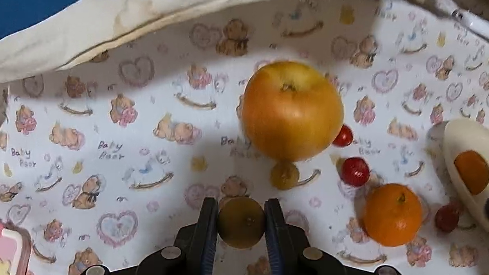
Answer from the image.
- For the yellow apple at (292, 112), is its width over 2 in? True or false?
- true
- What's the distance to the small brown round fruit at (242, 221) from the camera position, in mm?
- approx. 107 mm
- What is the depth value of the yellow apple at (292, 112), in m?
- approx. 0.173 m
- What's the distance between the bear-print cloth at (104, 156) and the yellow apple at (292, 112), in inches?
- approx. 7.3 in
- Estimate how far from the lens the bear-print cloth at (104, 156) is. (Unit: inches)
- approx. 9.0 in
